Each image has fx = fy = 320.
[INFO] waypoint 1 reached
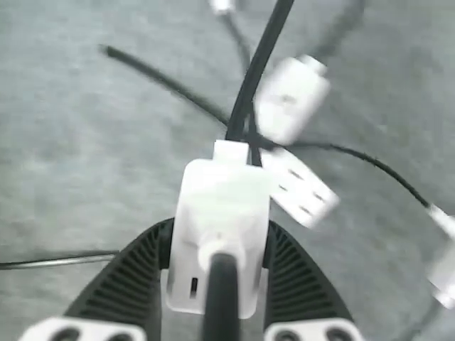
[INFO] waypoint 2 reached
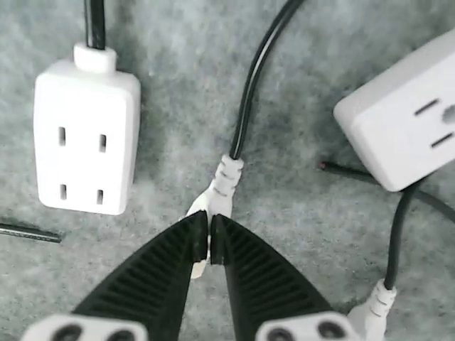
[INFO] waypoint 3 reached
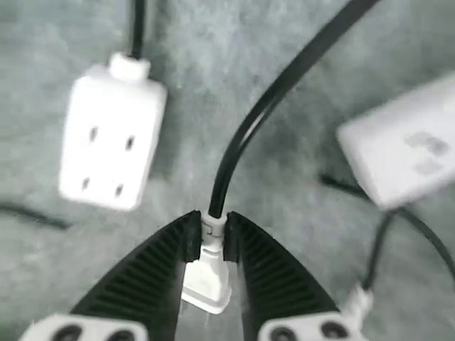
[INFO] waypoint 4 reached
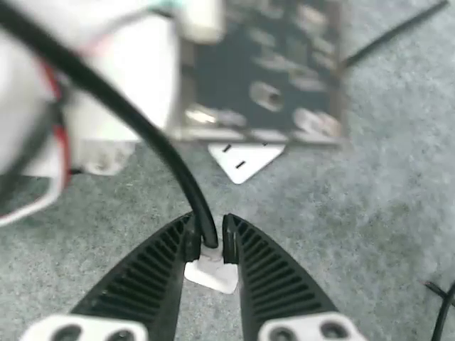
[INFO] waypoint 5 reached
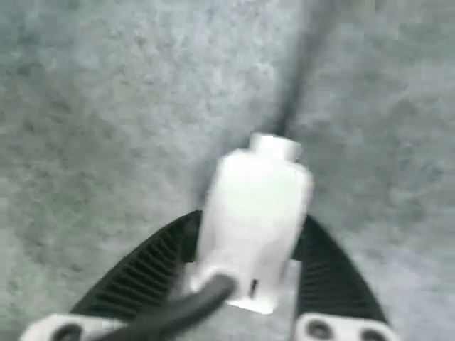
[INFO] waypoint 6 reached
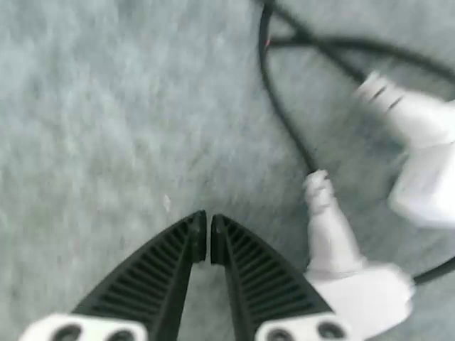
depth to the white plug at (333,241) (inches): 4.8
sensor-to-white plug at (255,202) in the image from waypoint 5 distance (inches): 3.8
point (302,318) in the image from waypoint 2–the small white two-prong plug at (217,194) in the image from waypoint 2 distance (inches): 2.5
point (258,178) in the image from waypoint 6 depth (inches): 5.4
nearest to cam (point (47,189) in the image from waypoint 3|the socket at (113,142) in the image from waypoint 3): socket at (113,142) in the image from waypoint 3
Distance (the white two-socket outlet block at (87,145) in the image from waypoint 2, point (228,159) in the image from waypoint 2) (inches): 1.9
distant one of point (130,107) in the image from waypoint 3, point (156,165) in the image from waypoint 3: point (156,165) in the image from waypoint 3
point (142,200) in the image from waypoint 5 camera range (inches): 4.9
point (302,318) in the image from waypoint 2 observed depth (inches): 3.0
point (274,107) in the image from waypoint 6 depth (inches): 5.5
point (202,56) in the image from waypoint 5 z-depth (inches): 4.1
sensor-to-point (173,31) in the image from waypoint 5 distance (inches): 4.1
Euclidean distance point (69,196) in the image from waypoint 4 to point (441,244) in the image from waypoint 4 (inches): 9.7
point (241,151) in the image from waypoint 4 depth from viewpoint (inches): 7.4
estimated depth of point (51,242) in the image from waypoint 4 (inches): 8.0
